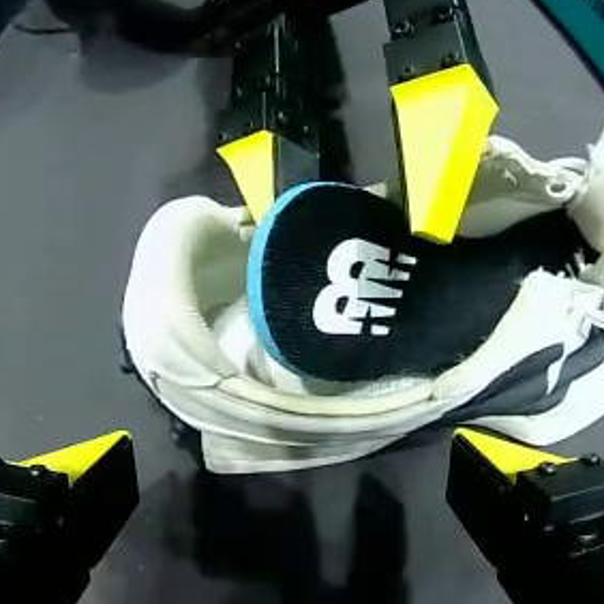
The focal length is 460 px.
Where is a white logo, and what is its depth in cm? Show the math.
Location: (360, 270)
Endpoints: (349, 333), (377, 245)
Apparent size = √((377 - 349)² + (333 - 245)²) = 92 px
Real size ≈ 2.5 cm
Distance = focal length · real size / apparent size = 460 · 2.5 / 92 = 12.5 cm
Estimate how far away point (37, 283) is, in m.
0.232
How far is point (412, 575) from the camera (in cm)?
16.3
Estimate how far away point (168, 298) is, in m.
0.112
